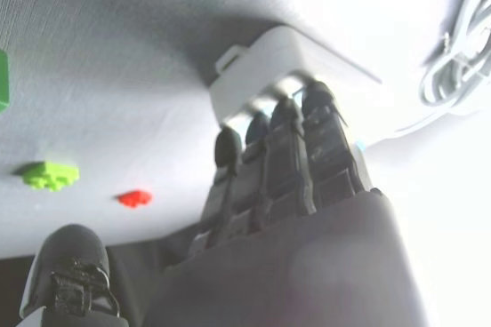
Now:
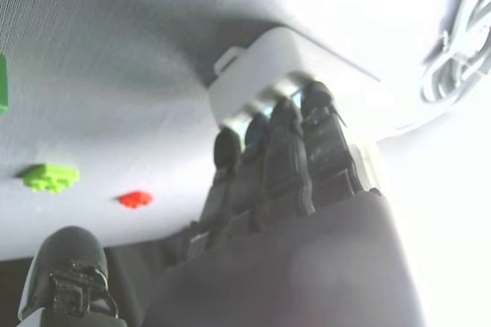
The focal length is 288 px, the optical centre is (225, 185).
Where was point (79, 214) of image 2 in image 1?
[78, 213]
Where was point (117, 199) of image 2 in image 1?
[117, 198]
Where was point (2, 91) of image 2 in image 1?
[3, 88]
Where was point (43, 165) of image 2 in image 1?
[42, 163]
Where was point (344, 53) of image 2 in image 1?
[346, 54]
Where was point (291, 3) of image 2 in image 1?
[293, 2]
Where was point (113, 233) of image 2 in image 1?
[112, 232]
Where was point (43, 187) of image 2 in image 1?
[42, 184]
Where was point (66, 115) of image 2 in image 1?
[66, 112]
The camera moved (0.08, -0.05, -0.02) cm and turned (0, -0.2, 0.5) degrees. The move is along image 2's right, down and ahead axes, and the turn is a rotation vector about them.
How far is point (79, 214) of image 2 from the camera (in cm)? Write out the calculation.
Same point in image 1: (78, 213)
Lens distortion: small
Without the rotation = (78, 213) rotated by (0, 0.2, -0.5) degrees = (80, 214)
Shift in x = 80 - 79 = 1 px, too small to triangulate
Depth by eye ≈ 39.2 cm
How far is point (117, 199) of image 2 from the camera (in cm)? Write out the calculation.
Same point in image 1: (117, 198)
Lens distortion: small
Without the rotation = (117, 198) rotated by (0, 0.2, -0.5) degrees = (118, 199)
Shift in x = 118 - 117 = 1 px, too small to triangulate
Depth by eye ≈ 37.0 cm
